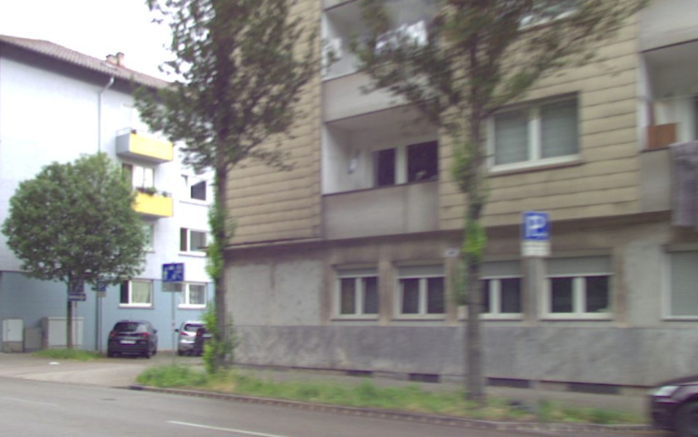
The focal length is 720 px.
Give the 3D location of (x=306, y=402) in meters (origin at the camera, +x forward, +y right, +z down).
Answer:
(12.06, -0.74, 3.05)

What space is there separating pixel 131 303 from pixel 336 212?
18.8 meters

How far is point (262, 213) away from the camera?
2019 centimetres

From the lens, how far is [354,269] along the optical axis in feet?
60.2

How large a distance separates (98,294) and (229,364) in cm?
1976

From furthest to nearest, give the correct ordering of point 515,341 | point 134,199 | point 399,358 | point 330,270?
point 134,199 > point 330,270 > point 399,358 > point 515,341

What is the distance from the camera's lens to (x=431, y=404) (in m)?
11.2

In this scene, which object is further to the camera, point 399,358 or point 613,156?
point 399,358

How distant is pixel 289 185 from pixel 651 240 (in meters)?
9.37

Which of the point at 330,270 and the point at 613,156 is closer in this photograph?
the point at 613,156

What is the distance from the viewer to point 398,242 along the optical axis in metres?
17.4

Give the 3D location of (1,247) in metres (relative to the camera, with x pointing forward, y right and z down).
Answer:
(28.79, -14.37, 1.12)

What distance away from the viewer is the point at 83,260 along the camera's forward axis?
26.2m

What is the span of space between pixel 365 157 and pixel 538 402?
10.1 meters

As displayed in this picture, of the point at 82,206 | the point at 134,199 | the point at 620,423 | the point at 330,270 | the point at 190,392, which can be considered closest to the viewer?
the point at 620,423

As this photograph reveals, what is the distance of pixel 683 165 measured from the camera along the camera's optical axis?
13.7 meters

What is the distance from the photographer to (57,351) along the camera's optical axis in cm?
2604

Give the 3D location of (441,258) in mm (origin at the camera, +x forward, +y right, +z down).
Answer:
(16889, 2133, 936)

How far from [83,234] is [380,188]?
13.6 meters

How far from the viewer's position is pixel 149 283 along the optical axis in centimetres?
3493

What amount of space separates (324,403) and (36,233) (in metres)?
17.9

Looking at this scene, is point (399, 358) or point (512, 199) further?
point (399, 358)

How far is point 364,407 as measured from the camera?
11396 mm
